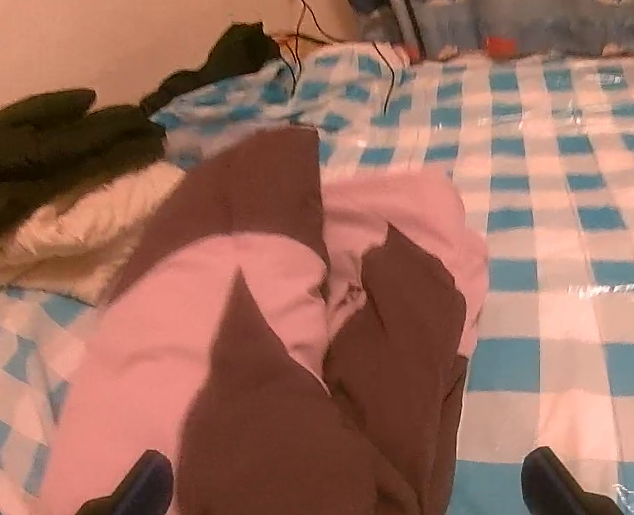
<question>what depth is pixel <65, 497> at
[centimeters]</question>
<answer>17.6</answer>
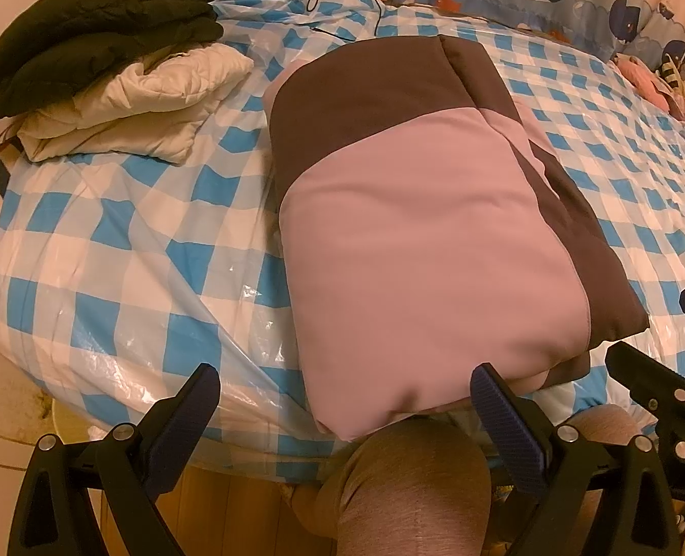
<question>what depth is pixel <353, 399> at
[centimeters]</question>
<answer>16.2</answer>
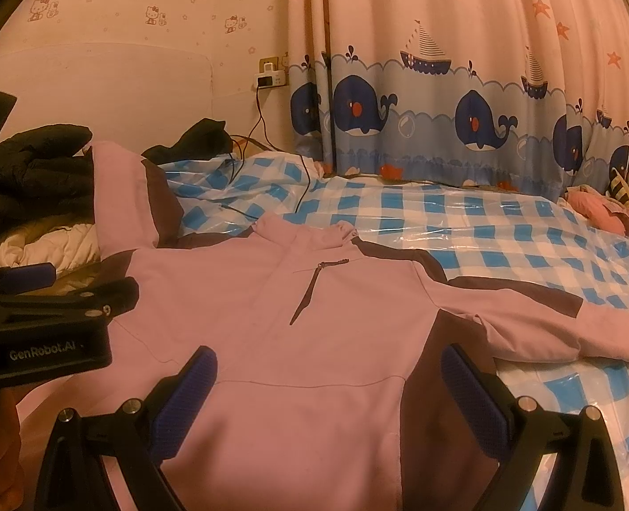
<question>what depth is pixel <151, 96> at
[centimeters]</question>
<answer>76.7</answer>
